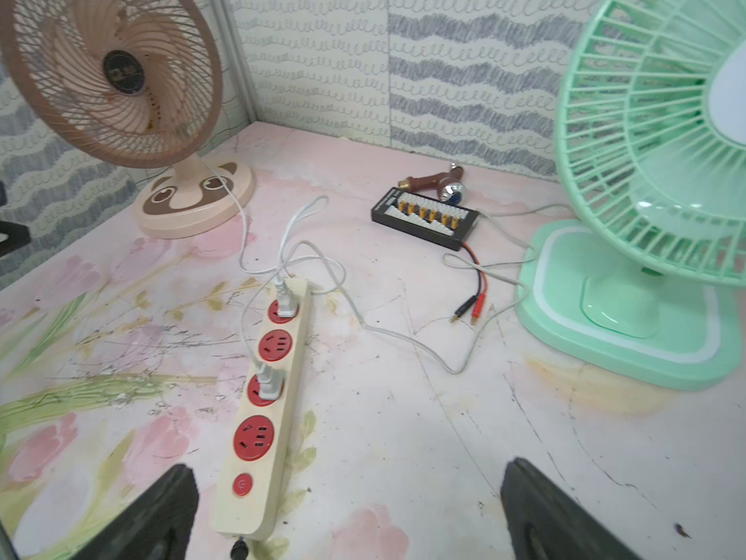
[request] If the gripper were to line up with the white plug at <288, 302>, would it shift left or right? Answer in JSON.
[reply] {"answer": "left"}
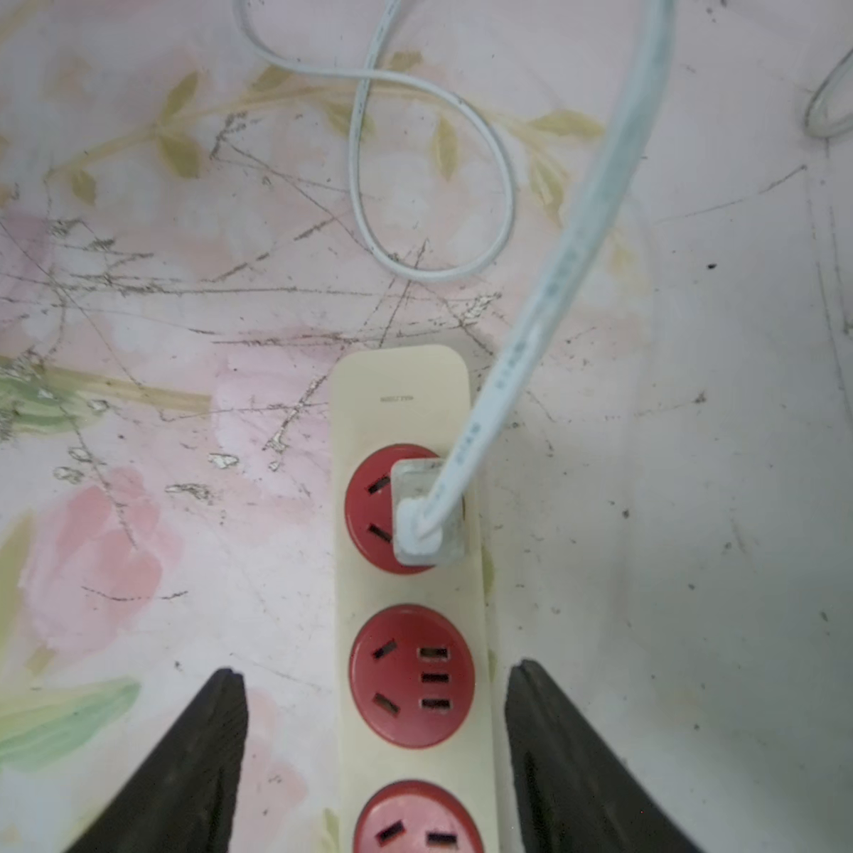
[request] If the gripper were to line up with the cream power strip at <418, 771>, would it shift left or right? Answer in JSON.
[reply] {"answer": "right"}
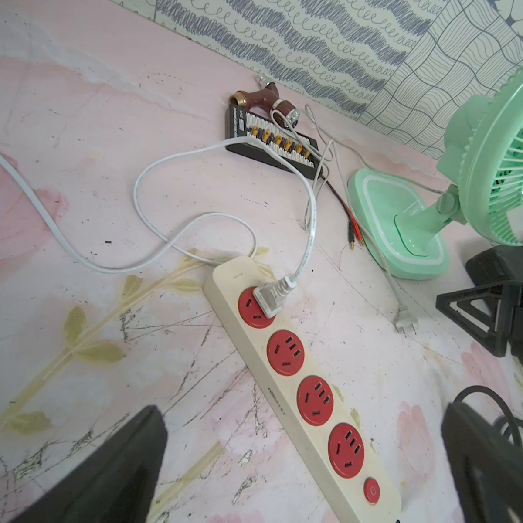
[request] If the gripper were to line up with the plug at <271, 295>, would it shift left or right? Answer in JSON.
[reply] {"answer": "left"}
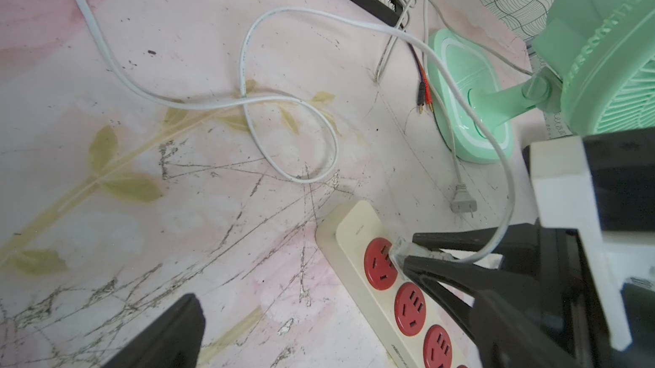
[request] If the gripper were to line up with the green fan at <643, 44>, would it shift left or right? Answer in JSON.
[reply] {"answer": "right"}
